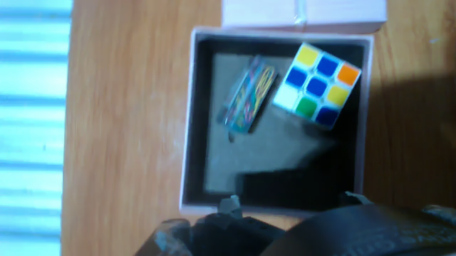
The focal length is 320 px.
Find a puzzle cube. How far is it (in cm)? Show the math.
Location: (320, 79)
Opposite edges: (301, 116), (332, 55)
Span in pixels = √((332 - 301)² + (116 - 55)²) = 68 px
Real span ≈ 5.7 cm
Depth = focal length × real span / span in pixels = 320 × 5.7 / 68 = 26.8 cm
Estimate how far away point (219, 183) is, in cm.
33.2
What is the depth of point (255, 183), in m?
0.33
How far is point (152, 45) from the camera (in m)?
0.34
